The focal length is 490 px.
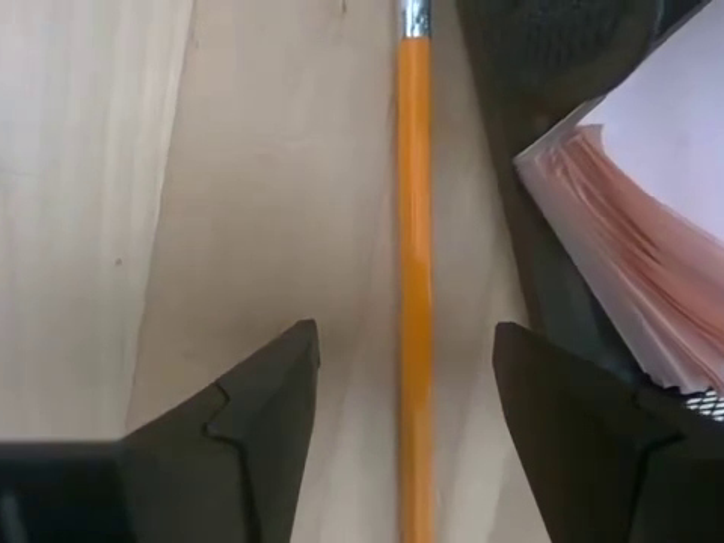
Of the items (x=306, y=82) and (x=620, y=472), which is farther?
(x=306, y=82)

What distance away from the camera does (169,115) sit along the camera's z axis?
9.8 centimetres

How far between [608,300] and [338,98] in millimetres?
81

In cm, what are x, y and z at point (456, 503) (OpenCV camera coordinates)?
(2.4, 5.9, 12.5)

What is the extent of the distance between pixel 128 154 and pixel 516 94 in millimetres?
84

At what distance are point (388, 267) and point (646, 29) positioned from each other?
67mm

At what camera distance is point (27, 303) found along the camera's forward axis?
0.096 meters

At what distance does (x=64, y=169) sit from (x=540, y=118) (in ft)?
0.335

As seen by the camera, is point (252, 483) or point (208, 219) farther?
point (208, 219)

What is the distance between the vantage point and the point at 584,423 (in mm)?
70

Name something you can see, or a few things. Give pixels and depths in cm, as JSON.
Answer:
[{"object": "orange pencil", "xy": [415, 272], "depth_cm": 11.4}]

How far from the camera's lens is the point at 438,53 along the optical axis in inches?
4.36

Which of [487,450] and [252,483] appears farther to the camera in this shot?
[487,450]

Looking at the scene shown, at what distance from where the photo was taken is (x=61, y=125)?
0.094 metres

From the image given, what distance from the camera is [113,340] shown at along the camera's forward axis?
10.1 centimetres

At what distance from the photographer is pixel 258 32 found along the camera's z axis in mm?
101

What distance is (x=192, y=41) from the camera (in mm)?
98

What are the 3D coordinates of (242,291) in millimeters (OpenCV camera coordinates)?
(-26, 4, 106)
